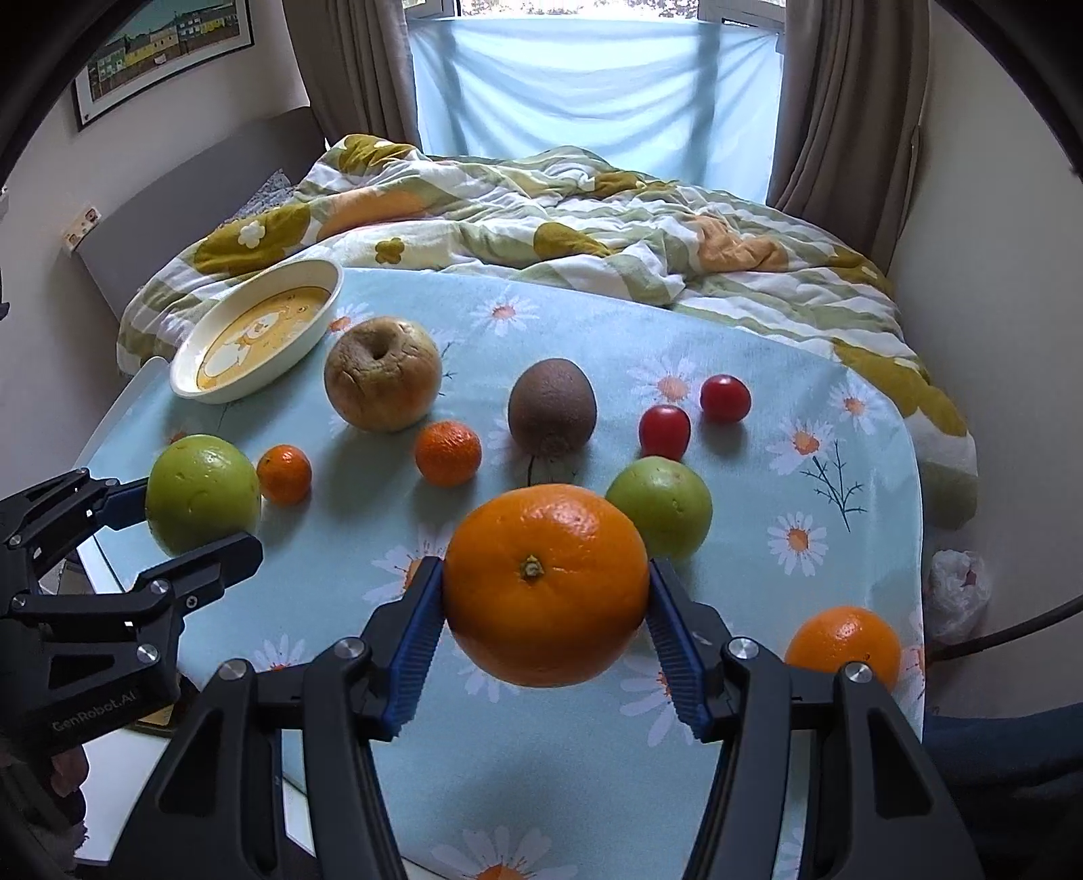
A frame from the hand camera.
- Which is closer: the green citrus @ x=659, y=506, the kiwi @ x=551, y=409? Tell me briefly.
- The green citrus is nearer the lens.
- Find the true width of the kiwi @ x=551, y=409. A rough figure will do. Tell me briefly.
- 5 cm, roughly.
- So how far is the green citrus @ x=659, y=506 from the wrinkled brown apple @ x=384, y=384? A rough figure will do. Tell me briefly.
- That's roughly 15 cm.
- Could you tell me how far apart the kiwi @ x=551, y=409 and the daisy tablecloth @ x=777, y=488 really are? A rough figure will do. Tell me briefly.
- 14 cm or so.
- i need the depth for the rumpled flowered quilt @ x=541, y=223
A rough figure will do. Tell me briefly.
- About 69 cm from the camera.
